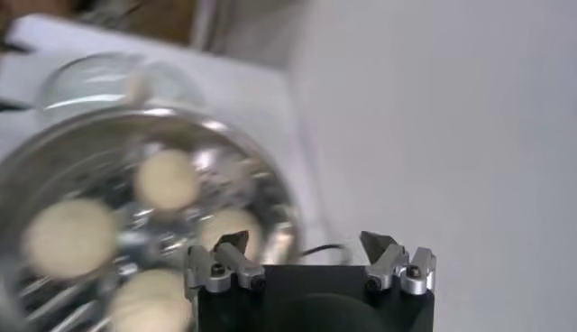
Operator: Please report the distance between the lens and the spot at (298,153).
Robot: about 65.5 cm
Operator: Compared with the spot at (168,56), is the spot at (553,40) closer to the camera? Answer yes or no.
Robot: yes
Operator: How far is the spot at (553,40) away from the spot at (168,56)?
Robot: about 64.9 cm
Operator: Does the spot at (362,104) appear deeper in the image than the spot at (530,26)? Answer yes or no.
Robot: yes
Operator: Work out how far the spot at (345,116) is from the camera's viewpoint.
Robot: about 63.2 cm
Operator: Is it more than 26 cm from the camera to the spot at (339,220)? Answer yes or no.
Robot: yes
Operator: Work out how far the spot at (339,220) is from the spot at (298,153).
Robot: about 16.7 cm
